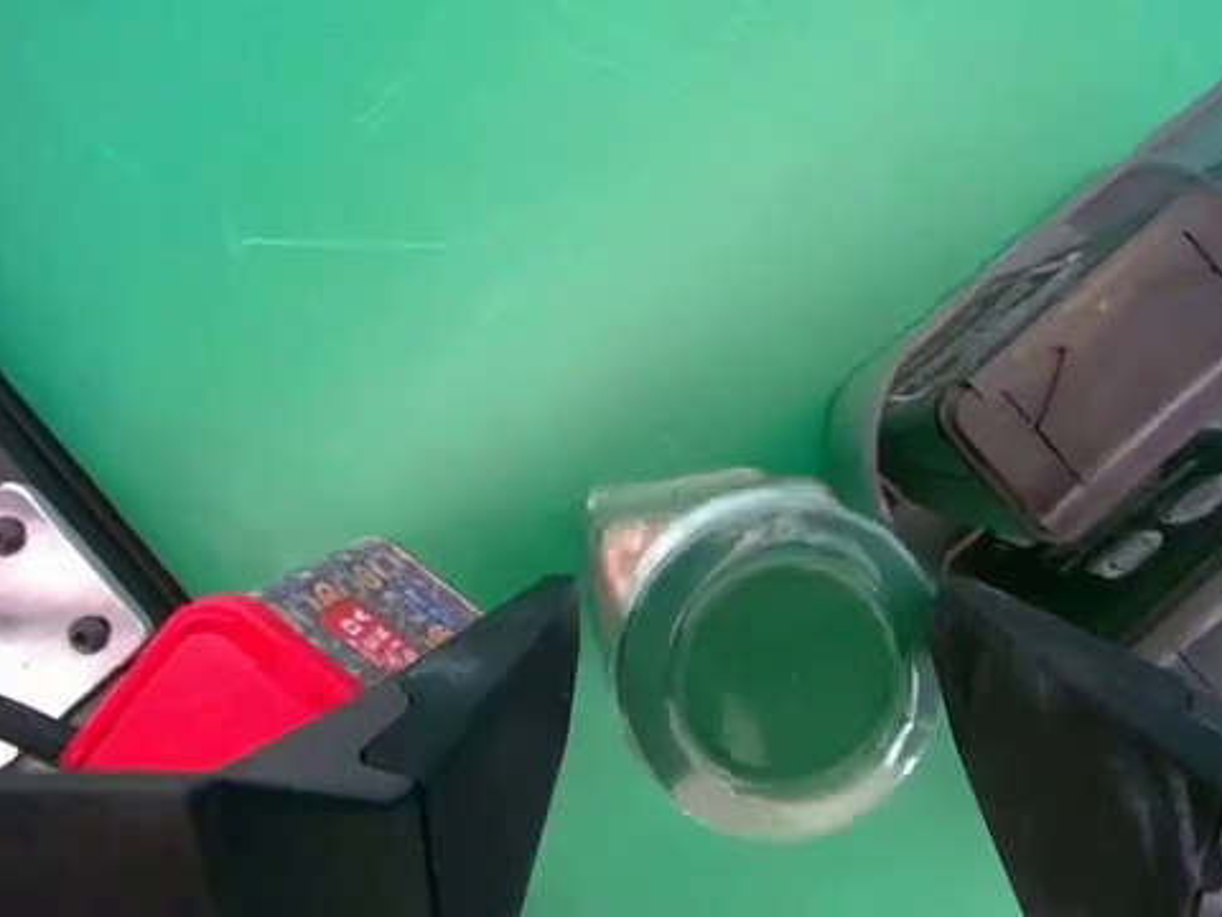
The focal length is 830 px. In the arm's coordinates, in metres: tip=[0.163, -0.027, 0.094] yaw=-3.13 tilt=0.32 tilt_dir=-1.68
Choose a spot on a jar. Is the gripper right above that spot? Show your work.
Jar: at (775, 668)
Spot straight below the gripper: (732, 610)
Gap right in the picture ≈ 0.004 m
Gap up in the picture ≈ -0.006 m
Picture right, in the arm's axes = (cos(yaw), sin(yaw)) = (cos(-3.13), sin(-3.13)) = (-1.000, -0.012)
Picture up, in the arm's axes = (-sin(yaw), cos(yaw)) = (0.012, -1.000)
Move = gap right × picture right + gap up × picture up = 0.004 × (-1.000, -0.012) + (-0.006) × (0.012, -1.000) = (-0.004, 0.006) m
Goal = tip + move = (0.163, -0.027) + (-0.004, 0.006) = (0.159, -0.021) m
Distance to move = √((-0.004)² + 0.006²) = 0.007 m
Lined up (within 0.02 m)? 0.007 < 0.02, so yes
